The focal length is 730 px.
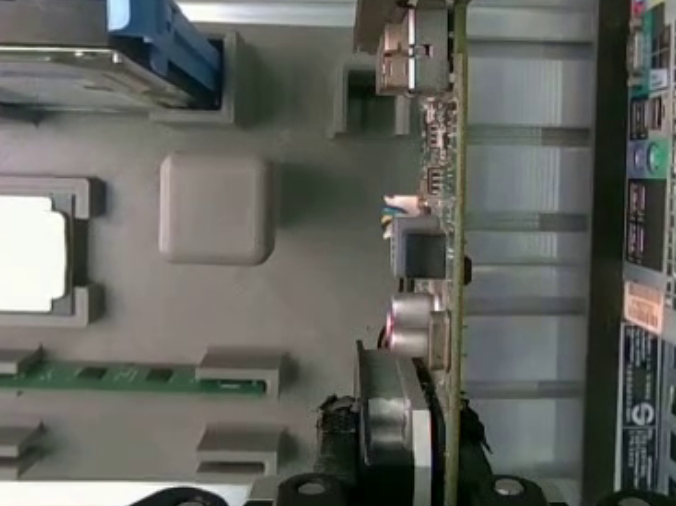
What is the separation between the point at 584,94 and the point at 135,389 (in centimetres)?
23.7

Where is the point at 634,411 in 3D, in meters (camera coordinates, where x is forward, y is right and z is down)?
(0.325, 0.134, 0.071)

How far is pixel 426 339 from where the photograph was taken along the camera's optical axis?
0.145m

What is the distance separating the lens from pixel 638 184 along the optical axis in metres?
0.301

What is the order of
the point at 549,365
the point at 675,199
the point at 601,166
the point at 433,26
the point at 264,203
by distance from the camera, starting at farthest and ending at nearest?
the point at 549,365 → the point at 601,166 → the point at 675,199 → the point at 264,203 → the point at 433,26

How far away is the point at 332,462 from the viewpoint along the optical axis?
0.126 m

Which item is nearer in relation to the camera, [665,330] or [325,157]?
[665,330]

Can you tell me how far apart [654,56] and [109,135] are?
0.767 feet

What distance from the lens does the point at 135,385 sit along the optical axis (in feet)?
1.022

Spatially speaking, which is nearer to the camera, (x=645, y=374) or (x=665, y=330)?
(x=665, y=330)

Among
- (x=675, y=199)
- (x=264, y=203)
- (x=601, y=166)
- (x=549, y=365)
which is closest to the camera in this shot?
(x=264, y=203)

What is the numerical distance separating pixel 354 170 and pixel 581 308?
0.124 m

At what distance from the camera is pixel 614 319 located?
12.63 inches

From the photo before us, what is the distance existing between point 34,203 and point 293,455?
161 millimetres

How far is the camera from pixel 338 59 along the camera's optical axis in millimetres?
320

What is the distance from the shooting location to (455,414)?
126mm

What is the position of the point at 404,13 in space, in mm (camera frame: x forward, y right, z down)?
(128, 12, -43)

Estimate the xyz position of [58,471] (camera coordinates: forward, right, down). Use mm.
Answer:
(341, -128, 100)

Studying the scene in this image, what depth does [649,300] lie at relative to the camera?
0.962 ft

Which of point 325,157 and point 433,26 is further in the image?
point 325,157

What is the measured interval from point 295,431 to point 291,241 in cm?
8.7

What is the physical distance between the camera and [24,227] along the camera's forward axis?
313 mm

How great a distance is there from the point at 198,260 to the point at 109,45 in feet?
0.189
